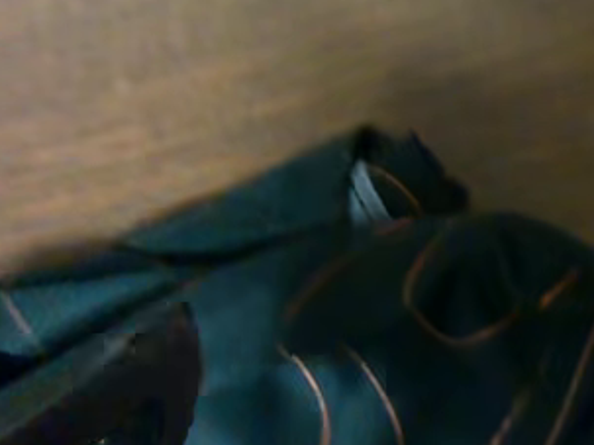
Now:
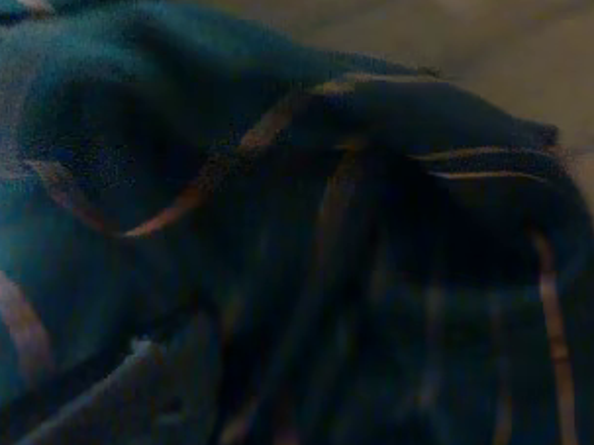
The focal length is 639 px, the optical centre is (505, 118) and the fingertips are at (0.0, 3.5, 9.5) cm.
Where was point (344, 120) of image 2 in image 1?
out of view
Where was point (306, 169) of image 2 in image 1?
[580, 321]
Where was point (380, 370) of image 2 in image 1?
out of view
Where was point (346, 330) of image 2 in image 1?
out of view
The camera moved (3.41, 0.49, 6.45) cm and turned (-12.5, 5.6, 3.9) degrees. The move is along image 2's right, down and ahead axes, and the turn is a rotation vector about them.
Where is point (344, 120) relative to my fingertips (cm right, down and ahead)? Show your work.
Match in image 1: out of view, so can't triangulate
Depth by eye ≈ 9.7 cm
Right of the camera = (x - centre x) * depth / focal length = (344 - 505) * 9.7 / 639 = -2.4 cm
Down from the camera = (y - centre y) * depth / focal length = (120 - 118) * 9.7 / 639 = 0.0 cm
From the fingertips = (right, down, depth) - fingertips = (-2.4, 0.0, 9.7) - (0.0, 3.5, 9.5) = (-2.4, -3.5, 0.2) cm
Would the fingertips close on that exact spot? no
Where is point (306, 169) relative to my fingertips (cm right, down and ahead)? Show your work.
Match in image 1: (580, 321)
Lens distortion: small
Corrected for the turn = (580, 321) rotated by (12.5, -5.6, -3.9) degrees = (524, 171)
Disparity in x = 524 - 306 = 218 px
Pixels from centre = 524 - 505 = 19 px
Depth = (focal length * move right - pixels from centre * move ahead) / disparity = (639 * 3.41 - 19 * 6.45) / 218 = (2178.99 - 122.55) / 218 = 2056.44 / 218 = 9.4 cm
Right of the camera = (x - centre x) * depth / focal length = (306 - 505) * 9.4 / 639 = -2.9 cm
Down from the camera = (y - centre y) * depth / focal length = (169 - 118) * 9.4 / 639 = 0.8 cm
From the fingertips = (right, down, depth) - fingertips = (-2.9, 0.8, 9.4) - (0.0, 3.5, 9.5) = (-2.9, -2.7, -0.1) cm
Would the fingertips close on that exact spot? no
